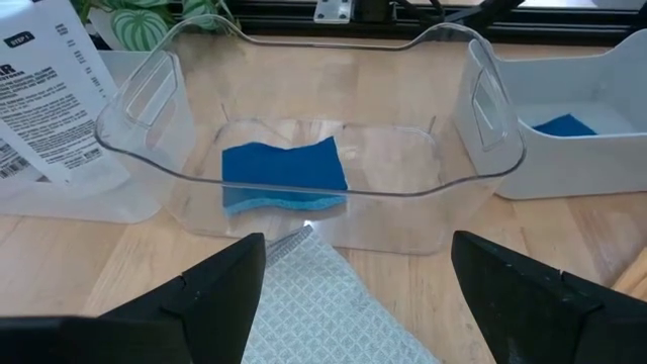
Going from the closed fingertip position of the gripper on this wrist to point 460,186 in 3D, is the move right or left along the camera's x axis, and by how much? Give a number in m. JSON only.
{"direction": "right", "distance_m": 0.063}

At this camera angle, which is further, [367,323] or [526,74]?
[526,74]

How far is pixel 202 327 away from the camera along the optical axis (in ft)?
0.215

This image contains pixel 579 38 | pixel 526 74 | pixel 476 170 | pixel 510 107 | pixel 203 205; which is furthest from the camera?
pixel 579 38

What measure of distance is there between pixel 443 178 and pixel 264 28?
338 millimetres

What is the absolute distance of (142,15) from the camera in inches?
13.97

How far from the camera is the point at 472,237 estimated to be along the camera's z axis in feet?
0.321

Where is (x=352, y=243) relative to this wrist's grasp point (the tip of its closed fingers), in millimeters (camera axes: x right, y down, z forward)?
(10, 27, 149)

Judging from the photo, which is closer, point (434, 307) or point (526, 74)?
point (434, 307)

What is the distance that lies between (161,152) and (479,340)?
274 millimetres

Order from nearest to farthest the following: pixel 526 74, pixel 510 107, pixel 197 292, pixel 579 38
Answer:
pixel 197 292 < pixel 510 107 < pixel 526 74 < pixel 579 38

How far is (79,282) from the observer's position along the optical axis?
0.246 meters

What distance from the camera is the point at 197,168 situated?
0.316 meters

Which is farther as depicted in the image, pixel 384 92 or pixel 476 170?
pixel 384 92

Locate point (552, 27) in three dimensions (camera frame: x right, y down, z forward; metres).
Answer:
(0.312, -0.217, 0.447)

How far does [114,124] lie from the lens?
20.6 centimetres

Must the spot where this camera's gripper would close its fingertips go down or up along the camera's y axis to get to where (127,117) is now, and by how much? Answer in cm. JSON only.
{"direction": "up", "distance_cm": 6.4}

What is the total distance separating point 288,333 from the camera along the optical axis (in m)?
0.203

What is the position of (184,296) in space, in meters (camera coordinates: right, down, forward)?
(-0.028, 0.022, 0.065)

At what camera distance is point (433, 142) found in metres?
0.335

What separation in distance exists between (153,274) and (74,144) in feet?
0.389

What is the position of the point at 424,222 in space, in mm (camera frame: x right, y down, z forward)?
(68, 26, 226)

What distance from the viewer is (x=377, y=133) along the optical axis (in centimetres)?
34.3

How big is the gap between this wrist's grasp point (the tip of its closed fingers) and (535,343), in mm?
55

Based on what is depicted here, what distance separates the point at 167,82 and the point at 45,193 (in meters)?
0.140

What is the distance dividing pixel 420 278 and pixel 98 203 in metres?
0.273

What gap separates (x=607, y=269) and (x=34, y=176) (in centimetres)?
48.6
